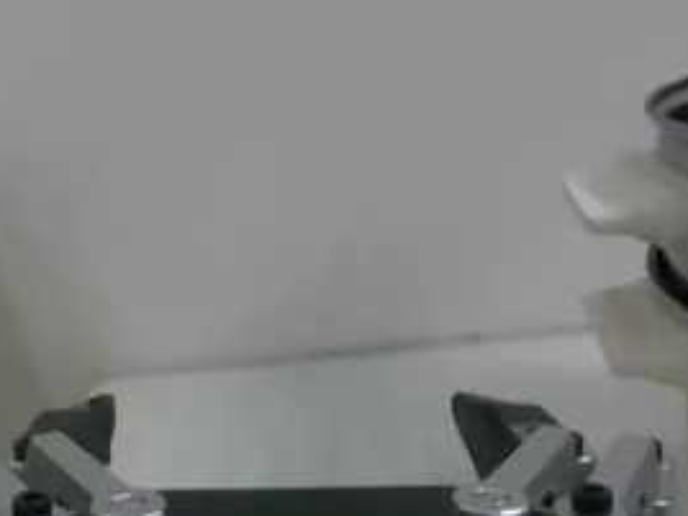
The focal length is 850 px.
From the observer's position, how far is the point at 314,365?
2.411 feet

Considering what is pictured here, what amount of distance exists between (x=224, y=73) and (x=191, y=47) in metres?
0.04

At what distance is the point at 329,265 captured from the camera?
0.73 meters

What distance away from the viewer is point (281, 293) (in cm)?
74.3

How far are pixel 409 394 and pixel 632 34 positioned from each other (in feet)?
1.04

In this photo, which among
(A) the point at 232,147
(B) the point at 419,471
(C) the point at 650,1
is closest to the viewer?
(B) the point at 419,471

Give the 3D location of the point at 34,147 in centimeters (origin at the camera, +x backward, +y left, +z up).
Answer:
(-71.4, 27.3, 9.7)

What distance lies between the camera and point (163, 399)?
70.1 centimetres

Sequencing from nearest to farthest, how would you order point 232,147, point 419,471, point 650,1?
point 419,471 < point 650,1 < point 232,147

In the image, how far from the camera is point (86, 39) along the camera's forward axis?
0.68m

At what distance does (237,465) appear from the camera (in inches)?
22.83

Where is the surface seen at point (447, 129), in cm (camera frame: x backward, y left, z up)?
(-68.4, -8.0, 10.3)

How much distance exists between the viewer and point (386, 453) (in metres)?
0.58

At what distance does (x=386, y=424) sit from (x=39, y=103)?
1.291 feet

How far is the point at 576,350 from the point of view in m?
0.70

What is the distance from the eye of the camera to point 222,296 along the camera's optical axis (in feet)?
2.45

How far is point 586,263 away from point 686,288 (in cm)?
36.3

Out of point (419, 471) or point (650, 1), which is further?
point (650, 1)

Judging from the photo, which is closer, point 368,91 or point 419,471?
point 419,471

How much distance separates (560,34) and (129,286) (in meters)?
0.42

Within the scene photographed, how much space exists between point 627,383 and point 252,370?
296 mm

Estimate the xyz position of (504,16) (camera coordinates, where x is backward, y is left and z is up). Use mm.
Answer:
(-651, -120, 183)

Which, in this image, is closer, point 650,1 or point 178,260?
point 650,1
